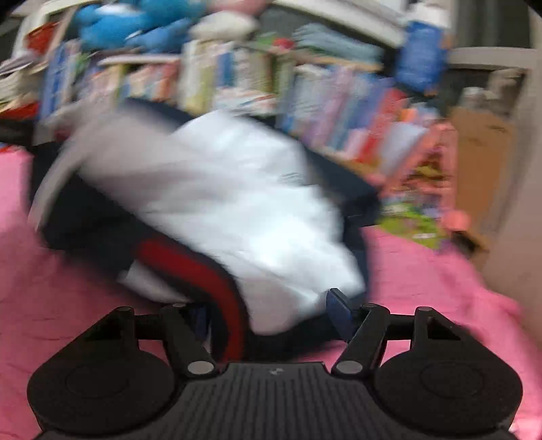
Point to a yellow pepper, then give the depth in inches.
No yellow pepper in this image.
How far does point (193, 78) lie from the point of view of this shot?
About 18.7 in.
is the pink cloth at (423, 287) closer than 17 in to the camera
Yes.
Point (443, 70) is how far from the camera?
About 17.2 in.
